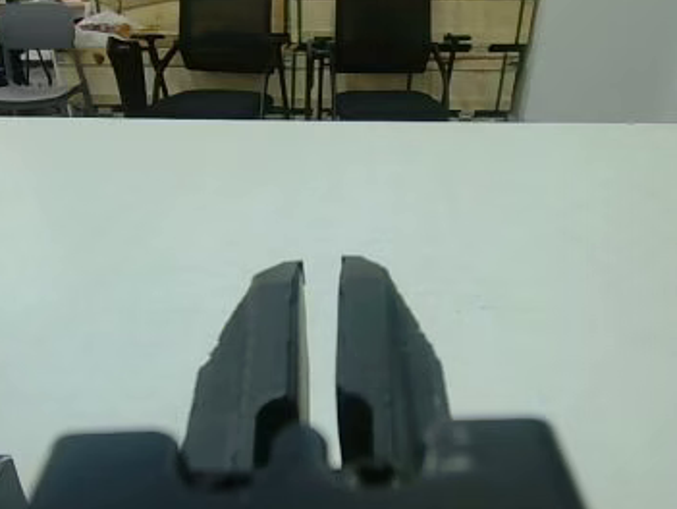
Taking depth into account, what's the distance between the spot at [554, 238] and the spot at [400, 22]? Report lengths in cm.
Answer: roughly 241.5 centimetres
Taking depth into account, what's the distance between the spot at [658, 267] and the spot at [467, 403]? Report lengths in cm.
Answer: roughly 18.8 centimetres
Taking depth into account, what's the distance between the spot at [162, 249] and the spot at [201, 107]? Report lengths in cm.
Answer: roughly 217.7 centimetres
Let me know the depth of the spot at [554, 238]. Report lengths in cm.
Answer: Depth: 37.2 centimetres.
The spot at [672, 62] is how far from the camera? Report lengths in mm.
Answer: The depth is 2453 millimetres.
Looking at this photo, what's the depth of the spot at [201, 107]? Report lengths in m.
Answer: I'd estimate 2.384 metres.
